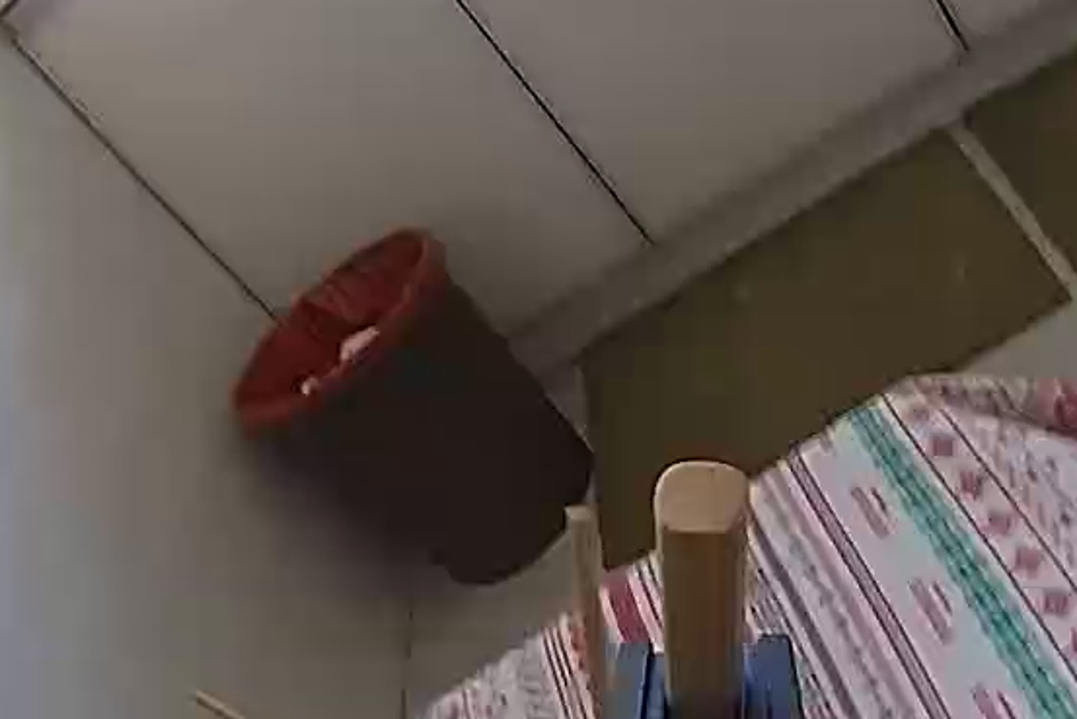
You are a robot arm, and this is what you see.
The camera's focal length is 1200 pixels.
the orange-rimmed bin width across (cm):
22.7
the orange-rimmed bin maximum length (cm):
37.0
